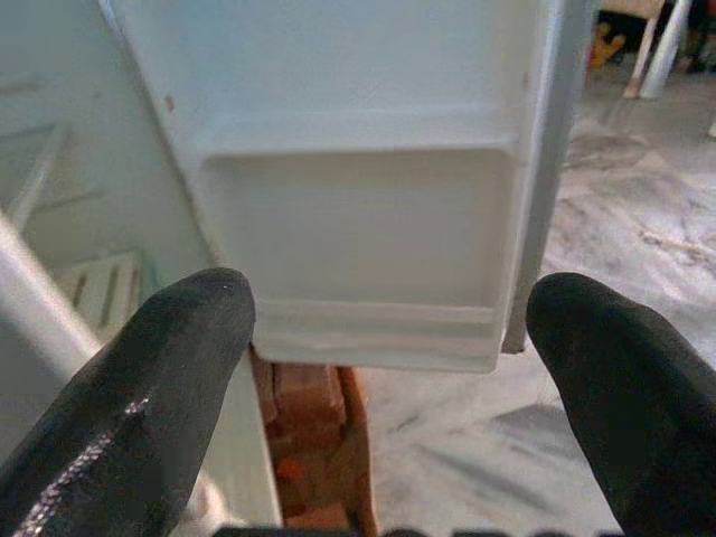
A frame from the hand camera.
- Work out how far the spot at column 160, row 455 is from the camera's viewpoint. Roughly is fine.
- 6cm
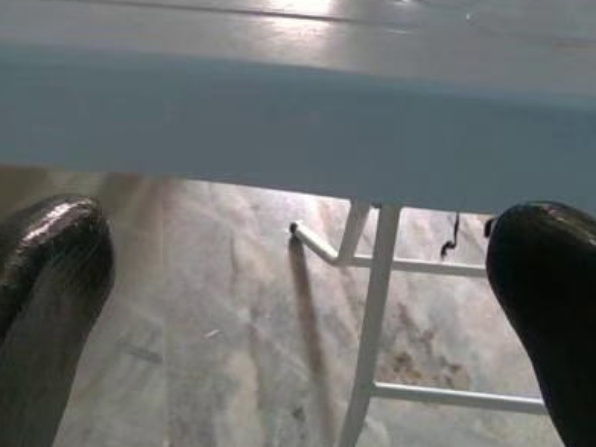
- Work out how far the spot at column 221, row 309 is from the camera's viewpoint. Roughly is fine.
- 107cm
